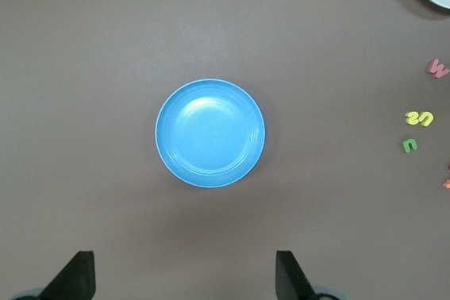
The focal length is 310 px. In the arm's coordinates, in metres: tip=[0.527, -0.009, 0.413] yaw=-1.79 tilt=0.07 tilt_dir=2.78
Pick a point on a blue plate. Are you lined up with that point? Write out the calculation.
Blue plate: pixel (209, 125)
Spot straight below the gripper: (202, 139)
Gap right in the picture: about 0.012 m
Gap up in the picture: about 0.025 m
Picture right, in the arm's axes = (cos(yaw), sin(yaw)) = (cos(-1.79), sin(-1.79)) = (-0.217, -0.976)
Picture up, in the arm's axes = (-sin(yaw), cos(yaw)) = (0.976, -0.217)
Move = gap right * picture right + gap up * picture up = 0.012 * (-0.217, -0.976) + 0.025 * (0.976, -0.217) = (0.022, -0.017) m
Goal = tip + move = (0.527, -0.009) + (0.022, -0.017) = (0.549, -0.026) m
Length of the move = sqrt(0.022^2 + (-0.017)^2) = 0.028 m
Lined up (within 0.02 m)? 0.028 >= 0.02, so no
